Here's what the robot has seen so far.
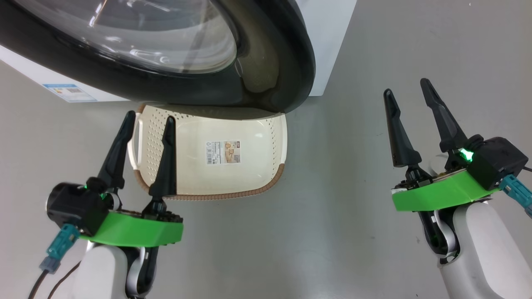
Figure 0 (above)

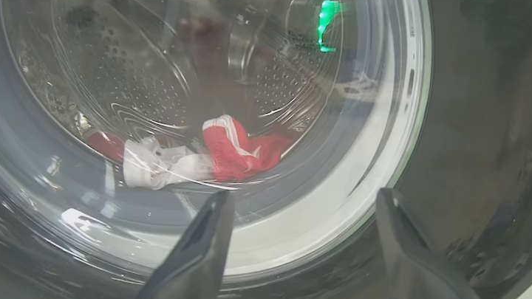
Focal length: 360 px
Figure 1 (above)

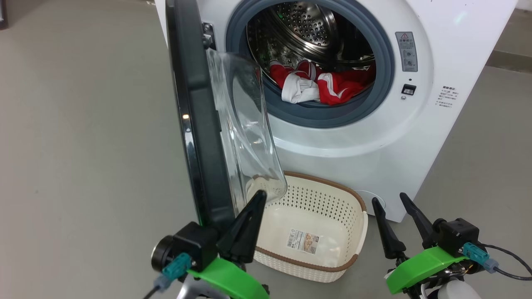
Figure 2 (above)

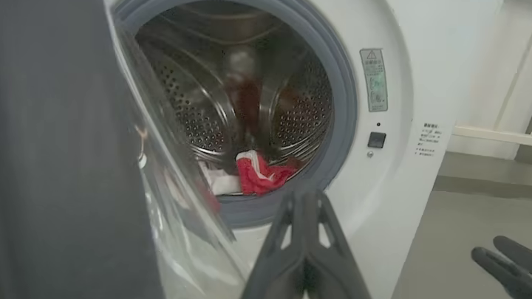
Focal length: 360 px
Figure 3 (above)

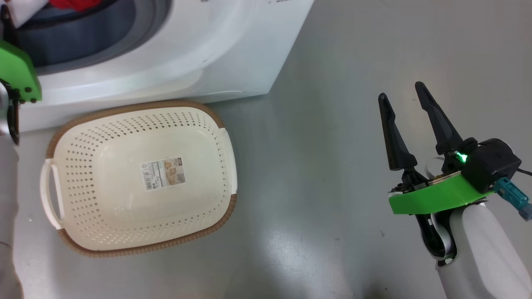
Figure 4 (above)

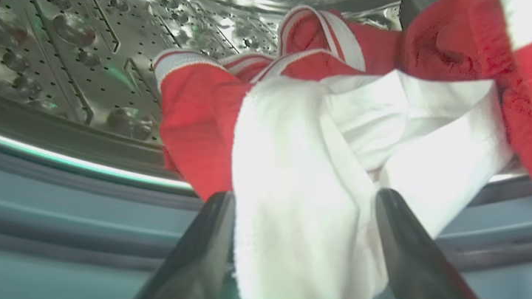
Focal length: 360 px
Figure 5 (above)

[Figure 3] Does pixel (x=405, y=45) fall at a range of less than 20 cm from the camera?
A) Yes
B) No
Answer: B
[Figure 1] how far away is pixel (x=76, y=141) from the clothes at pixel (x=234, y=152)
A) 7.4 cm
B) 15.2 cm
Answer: B
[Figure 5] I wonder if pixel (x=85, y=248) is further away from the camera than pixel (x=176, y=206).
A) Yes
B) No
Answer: B
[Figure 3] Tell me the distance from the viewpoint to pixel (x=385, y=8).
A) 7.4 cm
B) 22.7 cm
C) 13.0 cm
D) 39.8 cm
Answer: D
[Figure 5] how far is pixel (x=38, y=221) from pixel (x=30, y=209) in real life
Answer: 0.6 cm
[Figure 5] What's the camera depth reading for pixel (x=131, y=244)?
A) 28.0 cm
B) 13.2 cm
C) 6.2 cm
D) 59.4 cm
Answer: B
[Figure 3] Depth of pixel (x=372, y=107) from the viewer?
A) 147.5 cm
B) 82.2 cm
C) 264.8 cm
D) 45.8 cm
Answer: D
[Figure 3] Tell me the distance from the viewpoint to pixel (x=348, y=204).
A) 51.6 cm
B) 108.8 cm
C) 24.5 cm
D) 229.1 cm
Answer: A
